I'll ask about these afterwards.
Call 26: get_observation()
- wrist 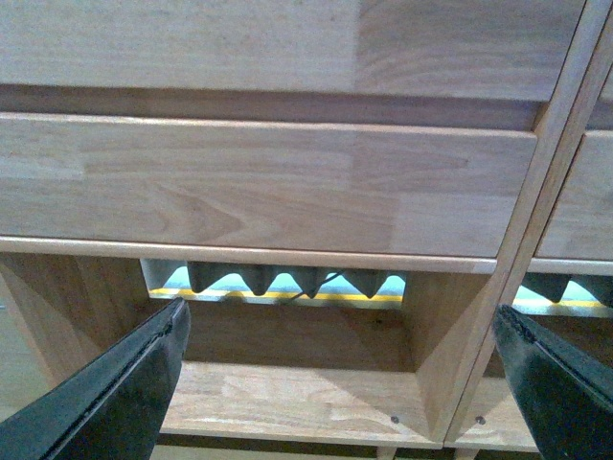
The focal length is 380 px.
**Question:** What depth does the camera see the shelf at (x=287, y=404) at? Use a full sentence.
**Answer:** The z-distance from the camera to the shelf at (x=287, y=404) is 65.8 cm.

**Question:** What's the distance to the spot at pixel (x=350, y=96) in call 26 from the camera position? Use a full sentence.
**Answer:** The estimated depth of the spot at pixel (x=350, y=96) in call 26 from the camera is 32.1 cm.

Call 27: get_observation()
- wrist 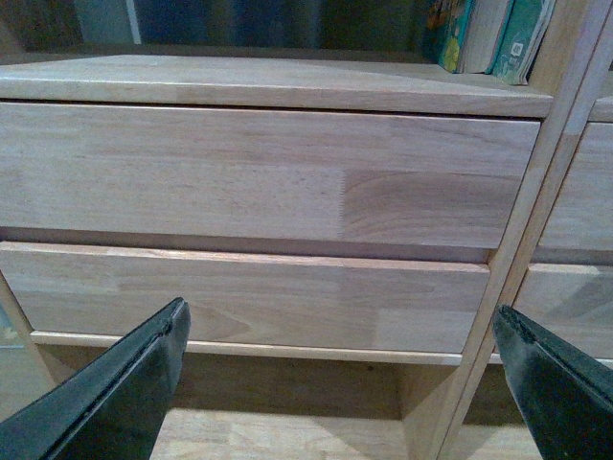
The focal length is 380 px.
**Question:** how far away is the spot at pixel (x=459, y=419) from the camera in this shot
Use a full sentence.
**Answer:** The distance between the lens and the spot at pixel (x=459, y=419) is 56.4 cm.

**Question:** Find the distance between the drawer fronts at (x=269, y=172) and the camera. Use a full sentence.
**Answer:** The camera is separated from the drawer fronts at (x=269, y=172) by 36.1 cm.

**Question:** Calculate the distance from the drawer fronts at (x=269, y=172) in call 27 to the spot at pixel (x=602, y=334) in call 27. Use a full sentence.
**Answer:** In the real scene, the drawer fronts at (x=269, y=172) in call 27 and the spot at pixel (x=602, y=334) in call 27 are separated by 44.0 cm, point to point.

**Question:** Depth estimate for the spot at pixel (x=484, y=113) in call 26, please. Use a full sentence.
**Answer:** From the lens, the spot at pixel (x=484, y=113) in call 26 is about 32.4 cm away.

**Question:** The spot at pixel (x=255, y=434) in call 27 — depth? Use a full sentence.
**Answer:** Relative to the camera, the spot at pixel (x=255, y=434) in call 27 sits at a depth of 75.4 cm.

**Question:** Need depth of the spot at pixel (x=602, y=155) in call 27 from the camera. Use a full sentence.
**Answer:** The camera is separated from the spot at pixel (x=602, y=155) in call 27 by 33.9 cm.

